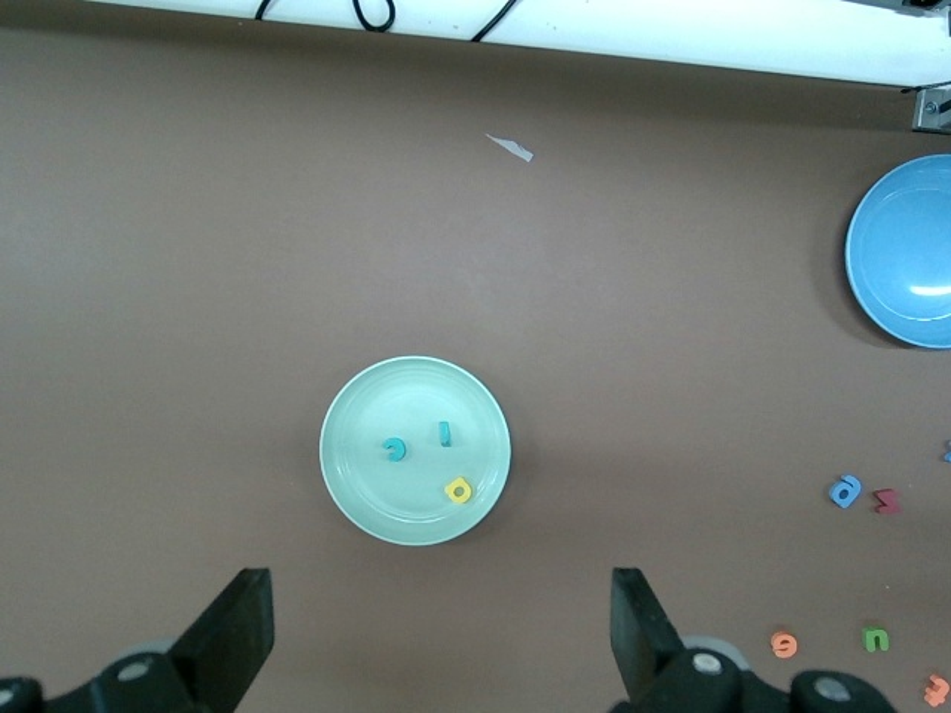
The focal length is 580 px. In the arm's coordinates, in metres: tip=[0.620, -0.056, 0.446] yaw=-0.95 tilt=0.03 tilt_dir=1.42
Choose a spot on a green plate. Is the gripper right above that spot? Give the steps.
Green plate: at (424, 401)
Where the gripper would land: (480, 395)
Gap right in the image ≈ -0.060 m
Gap up in the image ≈ -0.008 m
Image right, in the arm's axes = (cos(yaw), sin(yaw)) = (cos(-0.95), sin(-0.95)) = (0.582, -0.813)
Image up, in the arm's axes = (-sin(yaw), cos(yaw)) = (0.813, 0.582)
Move = gap right × image right + gap up × image up = -0.060 × (0.582, -0.813) + (-0.008) × (0.813, 0.582) = (-0.041, 0.044) m
New position = tip + move = (0.620, -0.056) + (-0.041, 0.044) = (0.579, -0.012) m
Distance to move = √((-0.041)² + 0.044²) = 0.060 m
Lined up (within 0.02 m)? 0.060 ≥ 0.02, so no
